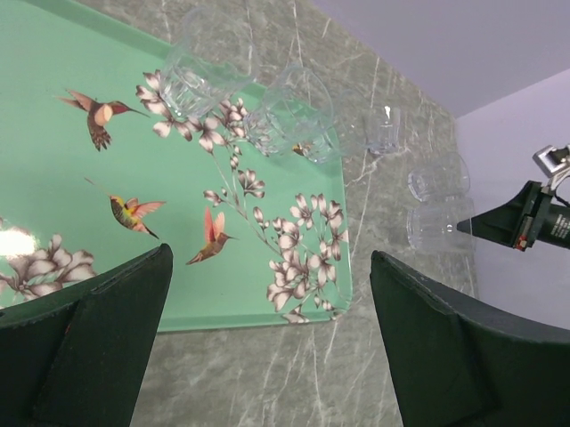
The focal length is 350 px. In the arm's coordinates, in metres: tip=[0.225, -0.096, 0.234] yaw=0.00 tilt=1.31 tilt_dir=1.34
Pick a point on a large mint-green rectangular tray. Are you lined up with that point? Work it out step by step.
Large mint-green rectangular tray: pixel (272, 276)
Where the gripper would land if lowered straight down: (116, 296)
Gap right in the picture ≈ 0.171 m
Gap up in the picture ≈ 0.039 m
Picture right, in the arm's axes = (cos(yaw), sin(yaw)) = (cos(0.00), sin(0.00)) = (1.000, 0.000)
Picture up, in the arm's axes = (-sin(yaw), cos(yaw)) = (0.000, 1.000)
Move = gap right × picture right + gap up × picture up = 0.171 × (1.000, 0.000) + 0.039 × (0.000, 1.000) = (0.171, 0.039) m
Goal = tip + move = (0.225, -0.096) + (0.171, 0.039) = (0.396, -0.057) m
Distance to move = √(0.171² + 0.039²) = 0.175 m
Lined up (within 0.02 m)? 0.175 ≥ 0.02, so no
